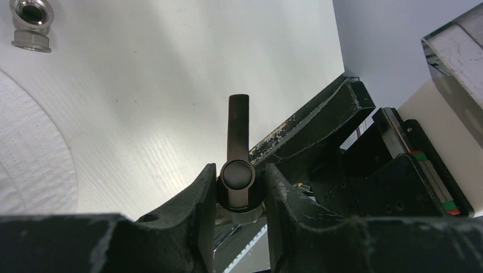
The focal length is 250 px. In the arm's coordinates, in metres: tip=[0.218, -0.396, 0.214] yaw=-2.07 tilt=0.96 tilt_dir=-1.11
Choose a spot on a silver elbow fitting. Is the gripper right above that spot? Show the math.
Silver elbow fitting: at (27, 33)
Where the gripper would land: (138, 134)
Error right in the picture ≈ -0.093 m
Error up in the picture ≈ 0.096 m
Picture right, in the arm's axes = (cos(yaw), sin(yaw)) = (cos(-2.07), sin(-2.07)) = (-0.479, -0.878)
Picture up, in the arm's axes = (-sin(yaw), cos(yaw)) = (0.878, -0.479)
Move = error right × picture right + error up × picture up = -0.093 × (-0.479, -0.878) + 0.096 × (0.878, -0.479) = (0.129, 0.036) m
Target = tip + move = (0.218, -0.396) + (0.129, 0.036) = (0.347, -0.360) m
Length of the move = √(0.129² + 0.036²) = 0.134 m
Lined up (within 0.02 m)? 0.134 ≥ 0.02, so no
